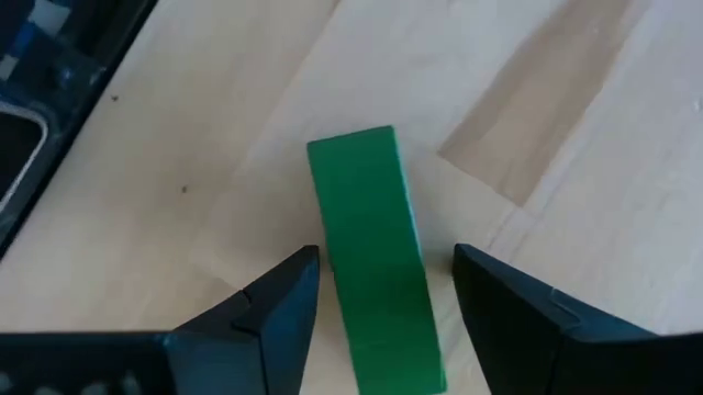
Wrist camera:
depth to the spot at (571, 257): 10.6 cm.
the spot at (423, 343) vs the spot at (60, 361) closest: The spot at (60, 361).
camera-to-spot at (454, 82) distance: 10.6 cm.
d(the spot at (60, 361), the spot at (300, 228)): 7.4 cm.
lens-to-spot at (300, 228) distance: 10.8 cm.
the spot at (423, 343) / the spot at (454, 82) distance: 7.5 cm.
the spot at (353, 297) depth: 9.5 cm.
